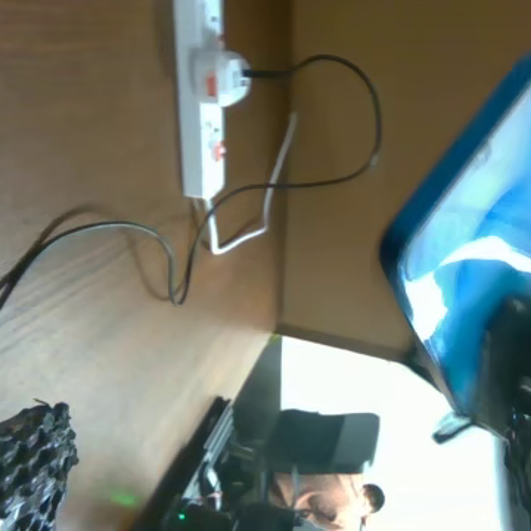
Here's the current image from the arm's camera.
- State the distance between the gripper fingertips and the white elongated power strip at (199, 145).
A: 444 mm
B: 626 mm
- A
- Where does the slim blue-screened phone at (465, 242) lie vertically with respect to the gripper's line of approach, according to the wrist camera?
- up by 16 mm
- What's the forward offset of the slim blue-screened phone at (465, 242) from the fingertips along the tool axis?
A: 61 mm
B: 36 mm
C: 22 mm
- A
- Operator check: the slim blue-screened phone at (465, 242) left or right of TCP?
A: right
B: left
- A
